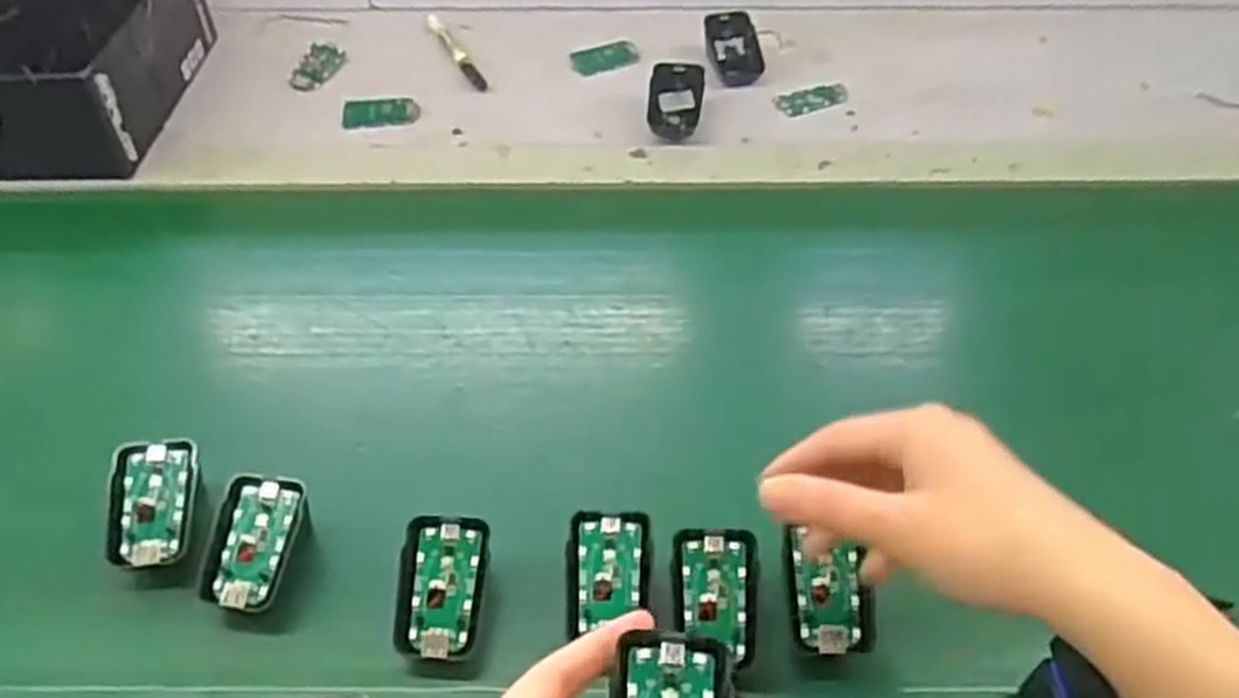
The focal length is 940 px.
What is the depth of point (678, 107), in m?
0.764
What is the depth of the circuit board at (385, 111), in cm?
79.7
